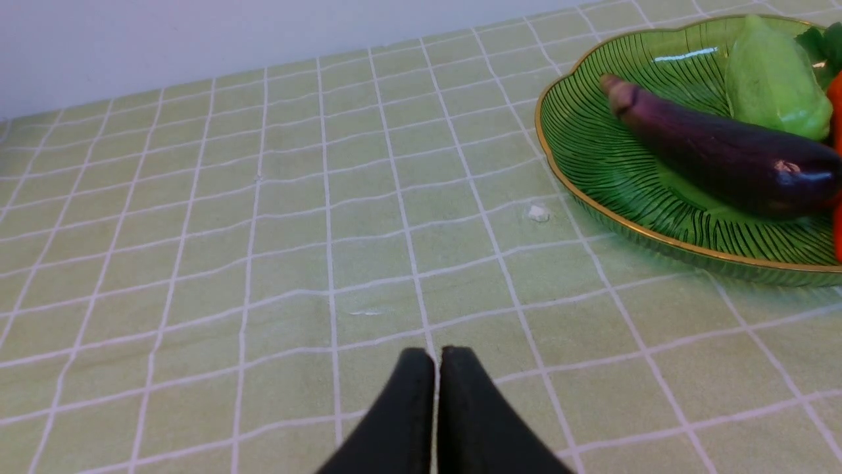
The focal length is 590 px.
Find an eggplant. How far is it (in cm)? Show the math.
Position in the image: (770, 172)
Edges: (702, 189), (726, 117)
Span in the image = sqrt((726 - 702)^2 + (189 - 117)^2) = 76 px
Actual span ≈ 3.8 cm
Distance = focal length * actual span / span in the image = 590 * 3.8 / 76 = 29.5 cm
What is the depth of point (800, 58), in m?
0.336
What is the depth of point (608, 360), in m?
0.261
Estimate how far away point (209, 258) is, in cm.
34.2
